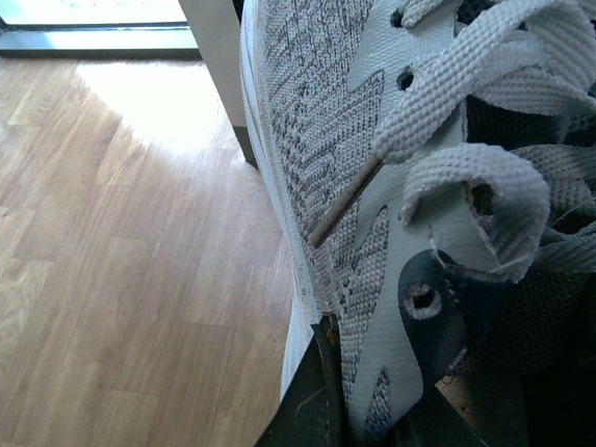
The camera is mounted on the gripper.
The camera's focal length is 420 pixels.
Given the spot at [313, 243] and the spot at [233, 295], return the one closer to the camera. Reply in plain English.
I'd say the spot at [313, 243].
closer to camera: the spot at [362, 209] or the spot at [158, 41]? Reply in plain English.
The spot at [362, 209] is closer to the camera.
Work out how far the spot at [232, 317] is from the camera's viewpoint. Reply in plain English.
Around 26.3 inches.
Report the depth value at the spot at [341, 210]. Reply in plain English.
Roughly 3.1 inches from the viewpoint.
